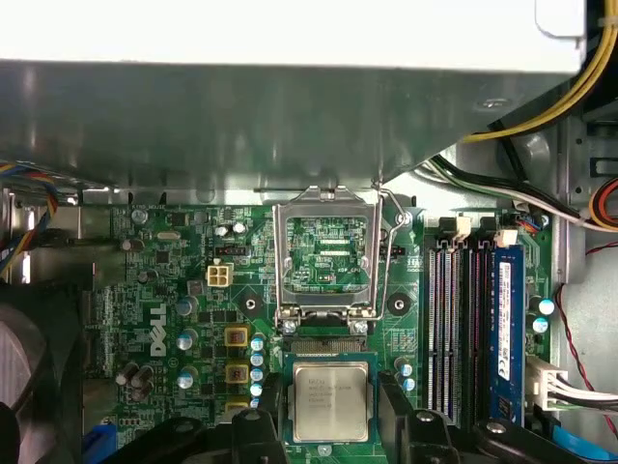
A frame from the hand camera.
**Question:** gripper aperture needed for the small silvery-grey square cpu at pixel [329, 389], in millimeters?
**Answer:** 28 millimeters.

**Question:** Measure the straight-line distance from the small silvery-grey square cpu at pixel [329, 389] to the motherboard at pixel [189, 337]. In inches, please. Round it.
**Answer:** 3 inches.

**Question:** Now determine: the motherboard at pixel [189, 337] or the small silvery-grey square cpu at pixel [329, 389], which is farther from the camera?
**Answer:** The motherboard.

